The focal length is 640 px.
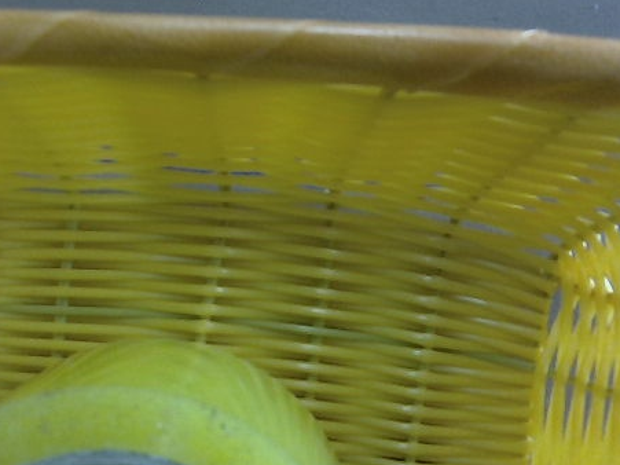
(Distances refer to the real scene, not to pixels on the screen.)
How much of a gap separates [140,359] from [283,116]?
0.204 feet

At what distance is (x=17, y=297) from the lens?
0.18 m

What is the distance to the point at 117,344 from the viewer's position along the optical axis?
0.15 metres

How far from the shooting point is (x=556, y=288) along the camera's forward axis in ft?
0.59

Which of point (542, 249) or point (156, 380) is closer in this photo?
point (156, 380)

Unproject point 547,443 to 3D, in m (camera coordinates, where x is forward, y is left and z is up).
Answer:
(0.180, -0.066, -0.058)

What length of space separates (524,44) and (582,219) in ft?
0.21

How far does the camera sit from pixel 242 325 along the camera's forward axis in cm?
17.9

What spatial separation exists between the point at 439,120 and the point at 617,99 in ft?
0.11

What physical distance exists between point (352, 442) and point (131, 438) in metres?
0.08

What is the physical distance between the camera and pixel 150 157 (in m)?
0.16

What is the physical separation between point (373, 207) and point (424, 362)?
46mm

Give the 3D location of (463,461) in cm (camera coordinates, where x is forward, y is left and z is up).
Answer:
(18.2, -4.3, -6.5)

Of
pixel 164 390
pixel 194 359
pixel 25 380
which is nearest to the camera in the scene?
pixel 164 390

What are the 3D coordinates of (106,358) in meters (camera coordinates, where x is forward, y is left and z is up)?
(0.140, 0.046, -0.028)

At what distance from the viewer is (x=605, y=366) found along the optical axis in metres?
0.17

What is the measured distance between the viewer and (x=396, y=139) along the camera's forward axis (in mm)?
147

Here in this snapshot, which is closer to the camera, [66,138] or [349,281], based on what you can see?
[66,138]

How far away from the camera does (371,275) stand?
0.18 metres

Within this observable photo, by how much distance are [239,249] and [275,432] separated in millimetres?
65

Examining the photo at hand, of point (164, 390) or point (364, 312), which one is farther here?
point (364, 312)

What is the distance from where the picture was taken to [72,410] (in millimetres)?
116

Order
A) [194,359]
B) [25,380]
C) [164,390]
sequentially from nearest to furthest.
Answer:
1. [164,390]
2. [194,359]
3. [25,380]
